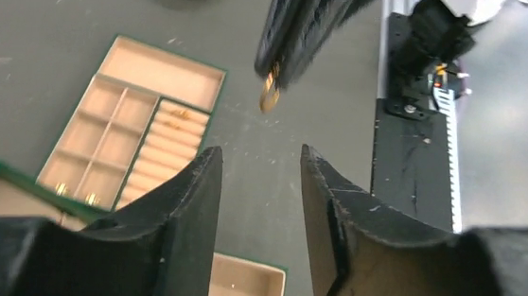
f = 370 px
Operator: For alignment with the box at pixel <247, 287>, is a rightward move of the end effector required? True or false?
Robot: false
Operator: In the direction the gripper is pointing, how far off is the box at pixel <247, 287>?
Robot: about 26 mm
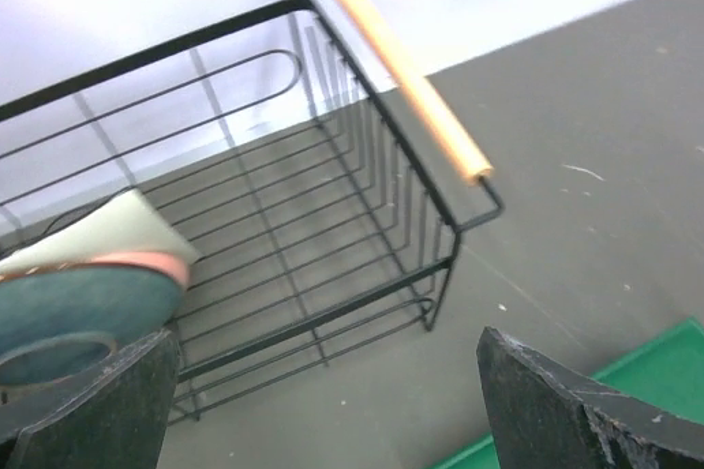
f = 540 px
Operator: For alignment with the green tray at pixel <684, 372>, is a rightward move of the end effector required? True or false?
Robot: true
Operator: In the direction the gripper is pointing, how far off is the green tray?
Robot: about 101 mm
